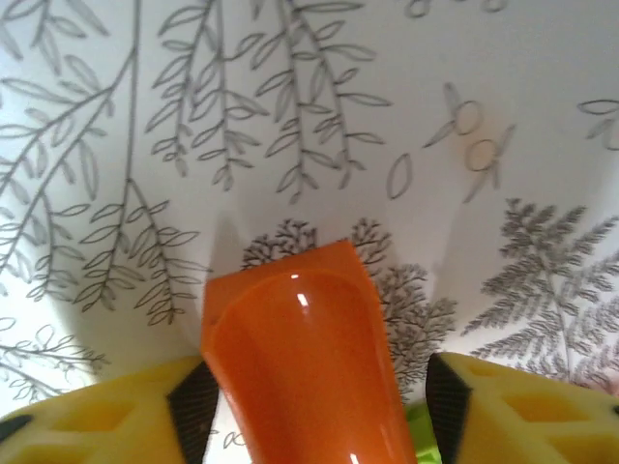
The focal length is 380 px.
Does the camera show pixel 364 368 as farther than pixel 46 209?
Yes

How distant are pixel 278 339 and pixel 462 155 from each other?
5.3 centimetres

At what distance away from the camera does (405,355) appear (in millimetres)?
102

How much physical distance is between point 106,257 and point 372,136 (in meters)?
0.055

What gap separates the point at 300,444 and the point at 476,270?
60 millimetres

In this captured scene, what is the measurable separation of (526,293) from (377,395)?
49 mm

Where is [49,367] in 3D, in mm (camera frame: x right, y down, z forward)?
(-57, 29, 81)

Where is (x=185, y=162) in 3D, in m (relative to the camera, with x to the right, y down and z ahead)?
(-0.022, -0.012, 0.065)

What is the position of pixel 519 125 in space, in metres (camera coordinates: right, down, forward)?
(0.041, -0.021, 0.074)

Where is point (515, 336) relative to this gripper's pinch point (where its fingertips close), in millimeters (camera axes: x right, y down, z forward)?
(57, -4, 15)

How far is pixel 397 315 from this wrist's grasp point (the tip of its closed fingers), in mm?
24

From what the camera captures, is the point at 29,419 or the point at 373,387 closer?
the point at 29,419

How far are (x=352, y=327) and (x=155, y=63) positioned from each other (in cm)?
6.1

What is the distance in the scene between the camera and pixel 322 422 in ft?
0.292

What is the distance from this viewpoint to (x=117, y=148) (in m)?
0.062

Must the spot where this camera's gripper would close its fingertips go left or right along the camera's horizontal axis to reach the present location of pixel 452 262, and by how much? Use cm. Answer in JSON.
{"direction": "right", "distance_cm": 3.1}

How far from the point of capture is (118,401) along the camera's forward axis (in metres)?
0.070

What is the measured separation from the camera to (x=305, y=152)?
0.068 m

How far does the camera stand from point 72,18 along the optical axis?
0.171 feet

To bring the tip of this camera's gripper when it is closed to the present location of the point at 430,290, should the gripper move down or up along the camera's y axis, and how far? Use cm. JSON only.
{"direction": "up", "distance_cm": 2.0}

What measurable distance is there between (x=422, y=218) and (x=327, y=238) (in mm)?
21

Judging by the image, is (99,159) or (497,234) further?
(497,234)

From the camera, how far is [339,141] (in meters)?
0.069

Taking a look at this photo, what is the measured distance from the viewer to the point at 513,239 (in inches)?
3.50

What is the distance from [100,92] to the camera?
0.057 metres
